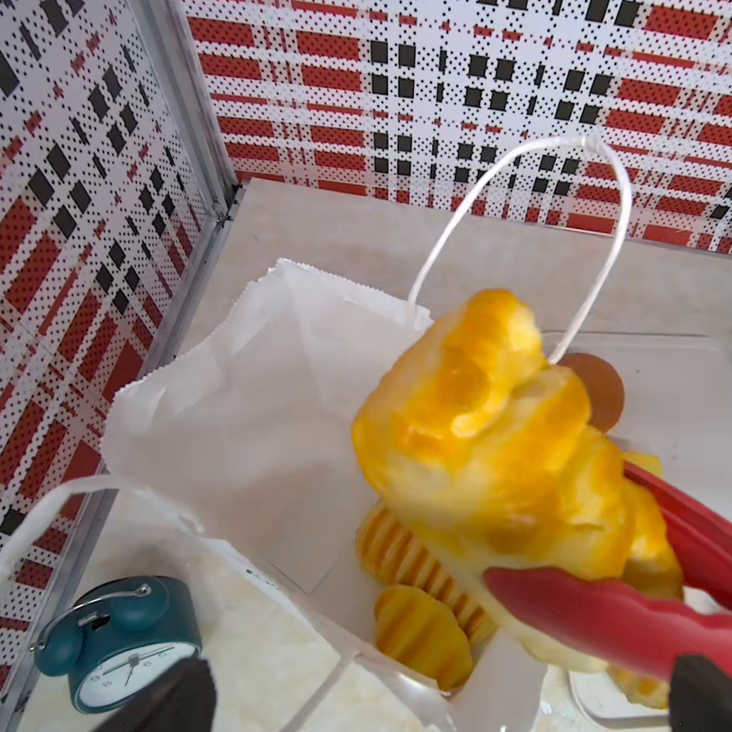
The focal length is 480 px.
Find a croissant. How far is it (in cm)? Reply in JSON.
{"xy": [489, 467], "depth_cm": 11.6}
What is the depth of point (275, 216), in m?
0.630
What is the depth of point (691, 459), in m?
0.526
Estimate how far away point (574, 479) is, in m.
0.121
